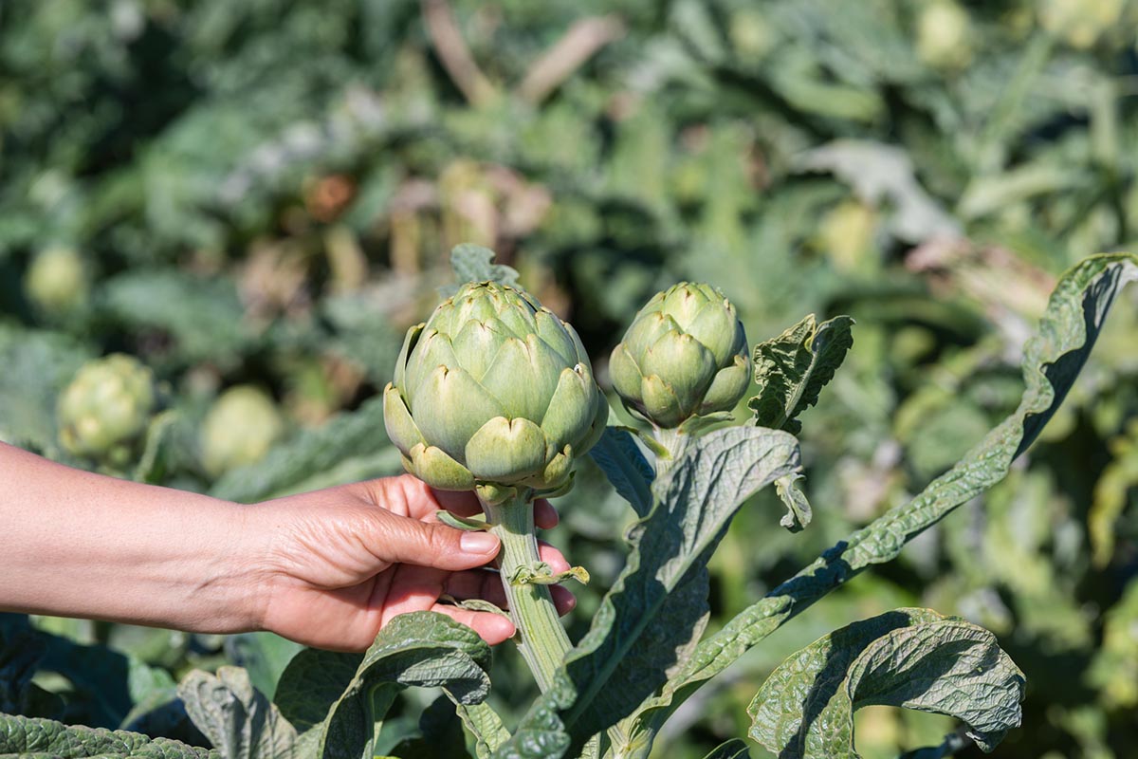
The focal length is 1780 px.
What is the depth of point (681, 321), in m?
0.863
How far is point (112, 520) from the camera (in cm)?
91.2
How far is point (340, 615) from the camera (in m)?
0.931
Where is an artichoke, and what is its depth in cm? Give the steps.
Pixel: (493, 394)
Endpoints: (391, 382), (607, 407)
Size in the image = √((607 − 391)² + (407 − 382)²) = 217 px
Actual size ≈ 9.9 cm
Distance = focal length × actual size ÷ size in the image = 1780 × 9.9 ÷ 217 = 81.2 cm
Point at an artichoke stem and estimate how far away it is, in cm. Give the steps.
Pixel: (528, 597)
Endpoints: (505, 501), (548, 688)
Size in the image = √((548 − 505)² + (688 − 501)²) = 192 px
Actual size ≈ 9.2 cm
Distance = focal length × actual size ÷ size in the image = 1780 × 9.2 ÷ 192 = 85.3 cm
